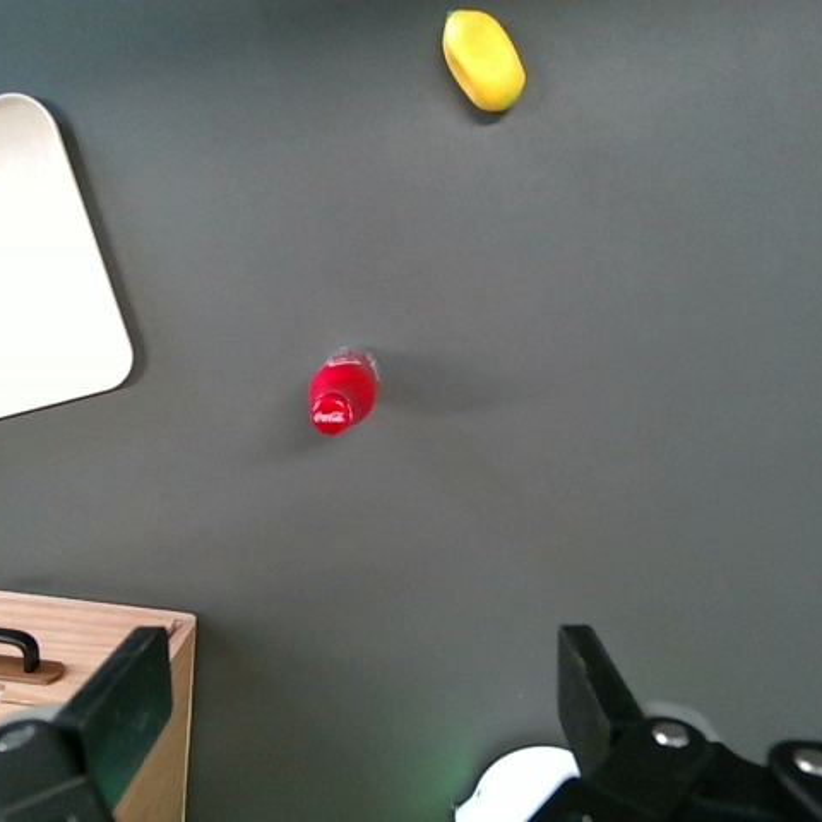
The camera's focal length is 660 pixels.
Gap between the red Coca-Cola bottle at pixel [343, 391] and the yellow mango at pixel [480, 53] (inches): 8.7 inches
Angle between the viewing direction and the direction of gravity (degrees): 12°
